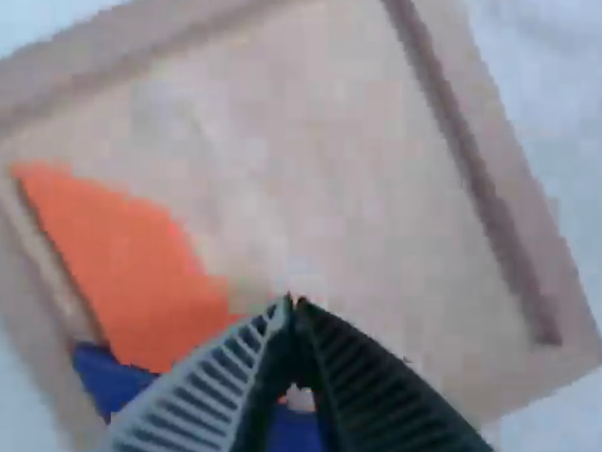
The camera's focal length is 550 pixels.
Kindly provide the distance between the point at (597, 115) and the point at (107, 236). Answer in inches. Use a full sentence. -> The Euclidean distance from the point at (597, 115) to the point at (107, 236) measures 4.8 inches.
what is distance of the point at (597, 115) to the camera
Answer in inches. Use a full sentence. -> The point at (597, 115) lies at roughly 5.3 inches from the camera.
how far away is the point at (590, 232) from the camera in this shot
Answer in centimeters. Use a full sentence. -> The distance from the camera to the point at (590, 232) is 13.7 centimeters.
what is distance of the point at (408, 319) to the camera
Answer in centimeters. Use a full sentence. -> The camera is separated from the point at (408, 319) by 13.6 centimeters.
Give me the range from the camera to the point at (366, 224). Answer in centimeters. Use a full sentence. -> The distance from the camera to the point at (366, 224) is 13.4 centimeters.
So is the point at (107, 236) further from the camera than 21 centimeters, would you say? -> no
